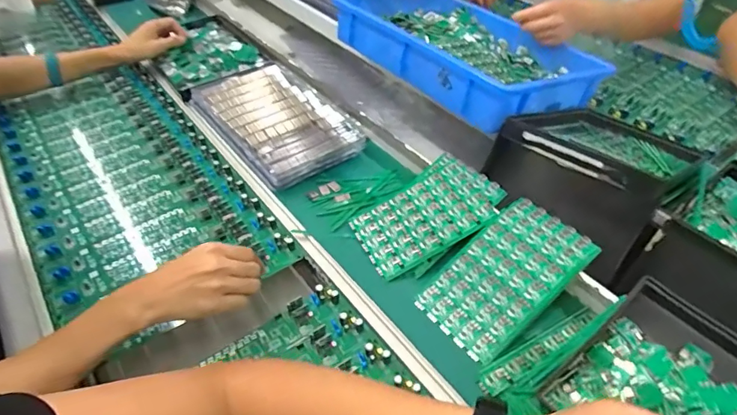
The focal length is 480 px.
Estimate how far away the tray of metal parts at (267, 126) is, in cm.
79.7
